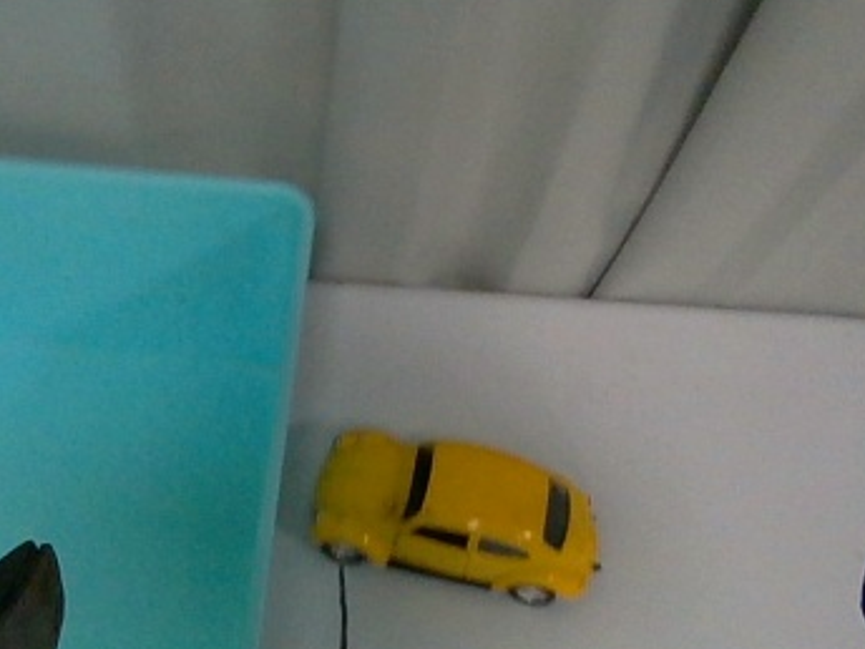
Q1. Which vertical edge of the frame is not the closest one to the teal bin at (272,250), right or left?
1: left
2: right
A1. 2

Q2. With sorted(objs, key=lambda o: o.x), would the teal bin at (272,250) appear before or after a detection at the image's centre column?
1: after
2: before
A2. 2

